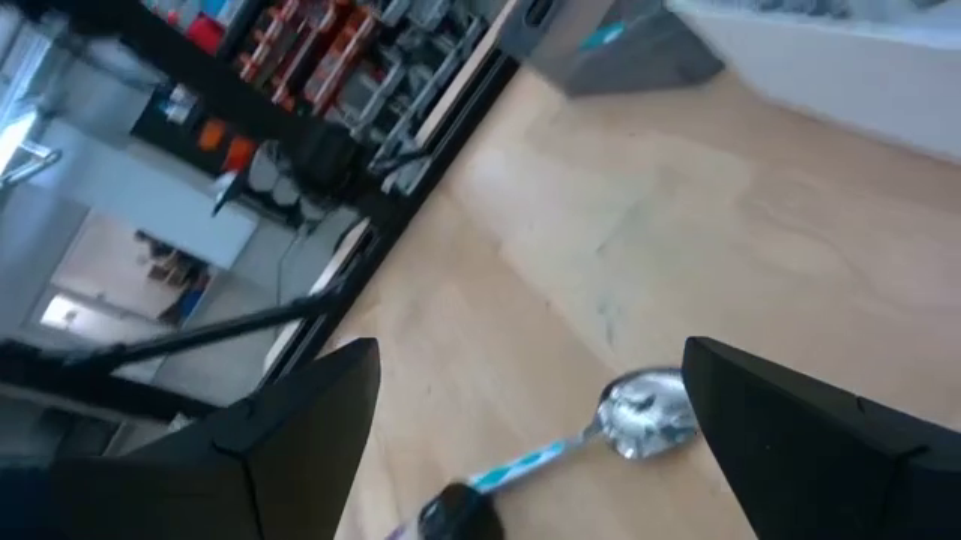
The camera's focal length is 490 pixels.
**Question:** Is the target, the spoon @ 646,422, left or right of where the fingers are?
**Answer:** right

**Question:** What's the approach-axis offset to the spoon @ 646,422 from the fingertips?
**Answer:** 9.7 cm

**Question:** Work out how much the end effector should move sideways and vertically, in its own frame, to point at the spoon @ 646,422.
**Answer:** 6.8 cm right / 9.3 cm down

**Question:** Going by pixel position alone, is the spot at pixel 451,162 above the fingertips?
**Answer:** yes

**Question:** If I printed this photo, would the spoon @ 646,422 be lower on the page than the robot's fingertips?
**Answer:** yes

